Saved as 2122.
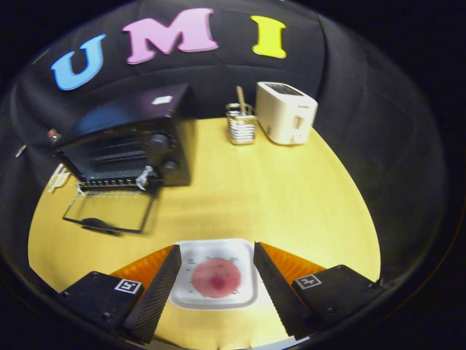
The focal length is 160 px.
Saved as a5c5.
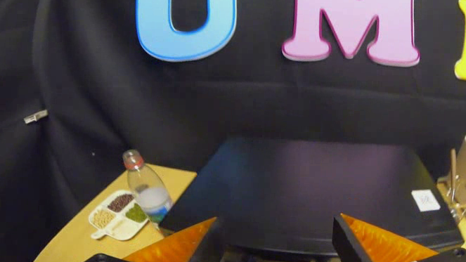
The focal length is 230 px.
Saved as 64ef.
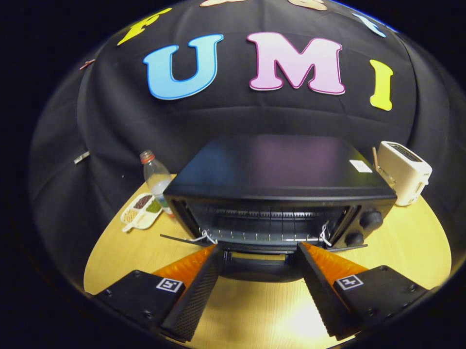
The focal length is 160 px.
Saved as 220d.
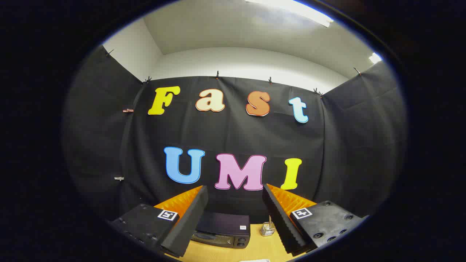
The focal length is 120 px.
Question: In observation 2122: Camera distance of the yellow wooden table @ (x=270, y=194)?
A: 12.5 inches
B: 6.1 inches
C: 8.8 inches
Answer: A

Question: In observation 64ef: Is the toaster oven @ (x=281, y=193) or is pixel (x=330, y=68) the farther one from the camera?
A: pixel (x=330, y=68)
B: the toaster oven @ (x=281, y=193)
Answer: A

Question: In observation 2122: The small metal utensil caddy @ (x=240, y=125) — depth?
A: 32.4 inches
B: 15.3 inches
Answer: B

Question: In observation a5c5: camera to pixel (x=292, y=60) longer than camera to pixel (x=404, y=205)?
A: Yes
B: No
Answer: A

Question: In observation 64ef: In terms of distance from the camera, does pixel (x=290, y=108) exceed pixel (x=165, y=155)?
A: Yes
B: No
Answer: B

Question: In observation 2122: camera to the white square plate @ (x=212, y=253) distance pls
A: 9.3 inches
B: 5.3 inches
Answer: A

